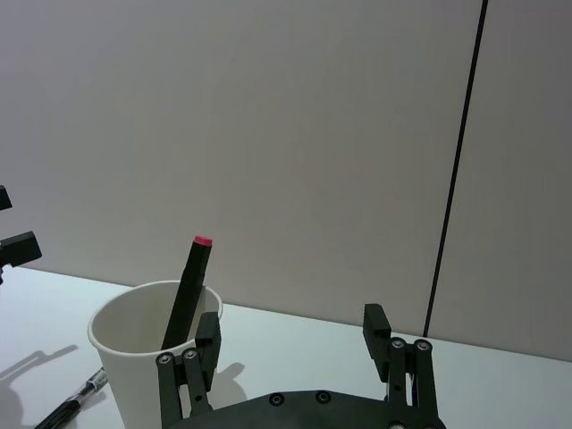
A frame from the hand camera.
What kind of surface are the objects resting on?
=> They are resting on a plain white, flat surface.
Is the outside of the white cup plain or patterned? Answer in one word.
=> Plain
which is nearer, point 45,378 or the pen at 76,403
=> Looks like the pen at 76,403.
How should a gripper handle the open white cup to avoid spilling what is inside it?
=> Grip it gently by its sides and keep it upright.
